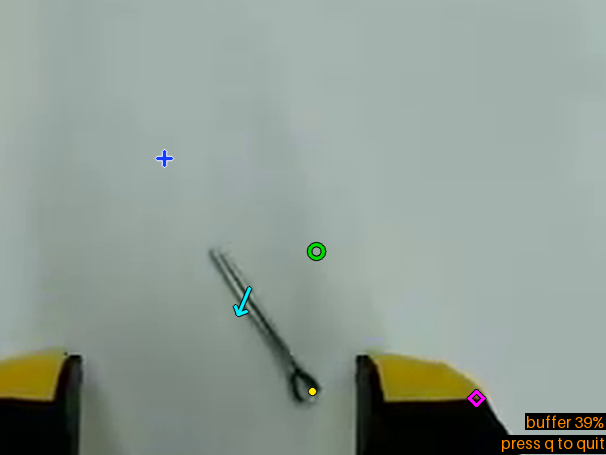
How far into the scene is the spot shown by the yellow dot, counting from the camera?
~13.7 centimetres
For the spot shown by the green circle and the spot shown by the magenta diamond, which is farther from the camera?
the spot shown by the green circle
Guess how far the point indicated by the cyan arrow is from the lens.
~14.0 centimetres
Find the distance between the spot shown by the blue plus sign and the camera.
~14.9 centimetres
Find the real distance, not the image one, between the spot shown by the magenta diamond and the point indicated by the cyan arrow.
~7.2 centimetres
